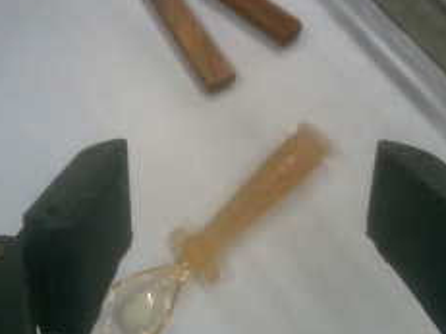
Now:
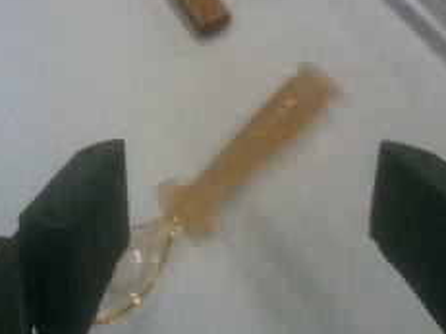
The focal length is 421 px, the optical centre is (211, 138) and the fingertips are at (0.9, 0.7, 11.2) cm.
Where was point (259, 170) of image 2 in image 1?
[261, 219]
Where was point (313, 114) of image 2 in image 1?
[311, 169]
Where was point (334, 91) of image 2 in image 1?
[330, 148]
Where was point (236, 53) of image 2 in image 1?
[241, 108]
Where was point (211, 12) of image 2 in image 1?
[219, 71]
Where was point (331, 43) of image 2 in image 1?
[327, 101]
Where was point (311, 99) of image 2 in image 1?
[309, 156]
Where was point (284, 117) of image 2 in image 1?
[285, 173]
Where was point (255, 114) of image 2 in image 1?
[259, 169]
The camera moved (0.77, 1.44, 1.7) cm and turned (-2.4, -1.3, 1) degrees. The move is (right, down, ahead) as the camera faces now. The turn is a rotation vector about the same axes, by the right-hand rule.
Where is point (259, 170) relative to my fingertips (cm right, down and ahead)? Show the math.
In image 1: (261, 219)
Lens distortion: small
Corrected for the turn = (261, 219) rotated by (2.4, 1.3, -1) degrees = (272, 200)
Shift in y = 200 - 170 = 30 px
Pixels from centre = 200 - 138 = 62 px
Depth = (focal length × move down - pixels from centre × move ahead) / shift = (421 × 1.44 - 62 × 1.7) / 30 = (606.24 - 105.4) / 30 = 500.84 / 30 = 16.7 cm
Right of the camera = (x - centre x) × depth / focal length = (259 - 211) × 16.7 / 421 = 1.9 cm
Down from the camera = (y - centre y) × depth / focal length = (170 - 138) × 16.7 / 421 = 1.3 cm
Offset = (right, down, depth) - fingertips = (1.9, 1.3, 16.7) - (0.9, 0.7, 11.2) = (1.0, 0.6, 5.5) cm
Between the fingers? no
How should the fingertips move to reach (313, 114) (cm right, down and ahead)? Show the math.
In image 1: (311, 169)
Lens distortion: small
Corrected for the turn = (311, 169) rotated by (2.4, 1.3, -1) degrees = (321, 150)
Shift in y = 150 - 114 = 36 px
Pixels from centre = 150 - 138 = 12 px
Depth = (focal length × move down - pixels from centre × move ahead) / shift = (421 × 1.44 - 12 × 1.7) / 36 = (606.24 - 20.4) / 36 = 585.84 / 36 = 16.3 cm
Right of the camera = (x - centre x) × depth / focal length = (313 - 211) × 16.3 / 421 = 3.9 cm
Down from the camera = (y - centre y) × depth / focal length = (114 - 138) × 16.3 / 421 = -0.9 cm
Offset = (right, down, depth) - fingertips = (3.9, -0.9, 16.3) - (0.9, 0.7, 11.2) = (3.0, -1.6, 5.1) cm
Between the fingers? no
